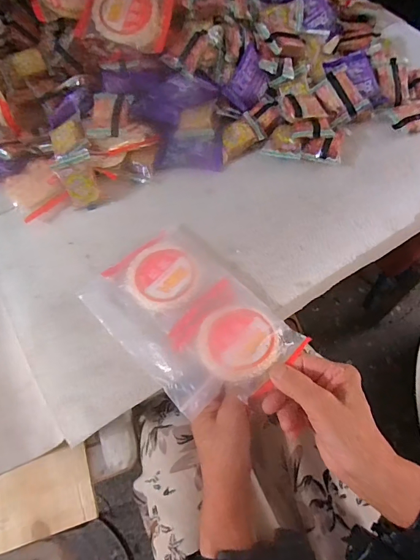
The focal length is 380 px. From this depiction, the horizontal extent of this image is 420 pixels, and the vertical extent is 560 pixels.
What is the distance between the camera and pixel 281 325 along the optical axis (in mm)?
373

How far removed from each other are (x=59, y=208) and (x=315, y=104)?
1.126 feet

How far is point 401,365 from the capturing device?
33.64 inches

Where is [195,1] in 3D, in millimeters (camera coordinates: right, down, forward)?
(-18, -341, 486)

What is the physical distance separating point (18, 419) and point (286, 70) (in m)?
0.537

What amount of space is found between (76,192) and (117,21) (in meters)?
0.206

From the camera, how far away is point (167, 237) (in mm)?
442

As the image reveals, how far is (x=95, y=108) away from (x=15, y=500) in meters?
0.450

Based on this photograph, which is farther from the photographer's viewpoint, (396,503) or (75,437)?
(75,437)

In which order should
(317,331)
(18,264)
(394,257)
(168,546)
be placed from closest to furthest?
1. (168,546)
2. (18,264)
3. (394,257)
4. (317,331)

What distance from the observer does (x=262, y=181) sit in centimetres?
49.0

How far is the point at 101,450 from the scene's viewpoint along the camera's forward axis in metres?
0.410

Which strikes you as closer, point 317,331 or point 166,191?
point 166,191

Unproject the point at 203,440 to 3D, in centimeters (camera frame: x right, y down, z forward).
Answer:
(-0.6, 14.8, 34.2)

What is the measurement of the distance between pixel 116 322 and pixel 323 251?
0.241 m

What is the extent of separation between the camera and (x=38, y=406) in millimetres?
398

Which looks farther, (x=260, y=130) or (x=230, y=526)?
(x=260, y=130)

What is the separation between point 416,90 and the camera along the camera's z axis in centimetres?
51.8

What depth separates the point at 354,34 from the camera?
563 millimetres

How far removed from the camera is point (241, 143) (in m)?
0.497

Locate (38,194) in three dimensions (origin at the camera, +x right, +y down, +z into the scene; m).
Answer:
(-0.218, -0.107, 0.490)

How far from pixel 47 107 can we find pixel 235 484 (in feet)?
1.621

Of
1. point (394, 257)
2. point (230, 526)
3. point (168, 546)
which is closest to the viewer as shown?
point (230, 526)
